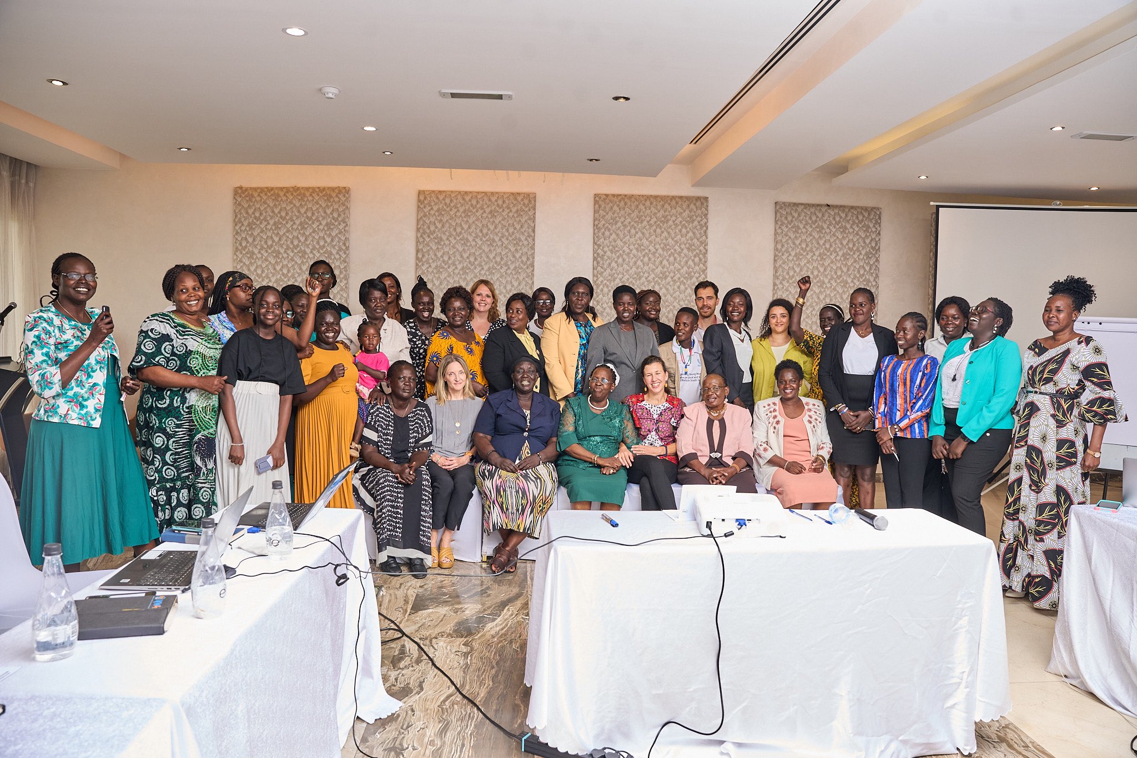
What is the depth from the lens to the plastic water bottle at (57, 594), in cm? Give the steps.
Edge pixels: (55, 542), (55, 660)
True size parallel to the image plane ~ 25.4 cm
Apparent size = 660 - 542 = 118 px
Focal length ~ 760 px
Depth = focal length * true size / apparent size = 760 * 25.4 / 118 = 163.6 cm
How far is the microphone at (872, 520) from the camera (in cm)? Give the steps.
Edge pixels: (852, 510), (888, 523)
True size parallel to the image plane ~ 14.0 cm
Apparent size = sqrt((888 - 852)**2 + (523 - 510)**2) = 38 px
Depth = focal length * true size / apparent size = 760 * 14.0 / 38 = 280.0 cm
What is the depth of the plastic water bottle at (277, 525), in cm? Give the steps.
Edge pixels: (279, 480), (279, 560)
True size parallel to the image plane ~ 24.4 cm
Apparent size = 560 - 480 = 80 px
Depth = focal length * true size / apparent size = 760 * 24.4 / 80 = 231.8 cm
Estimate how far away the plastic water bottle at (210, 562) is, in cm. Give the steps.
Edge pixels: (208, 517), (208, 618)
True size parallel to the image plane ~ 24.3 cm
Apparent size = 618 - 517 = 101 px
Depth = focal length * true size / apparent size = 760 * 24.3 / 101 = 182.9 cm
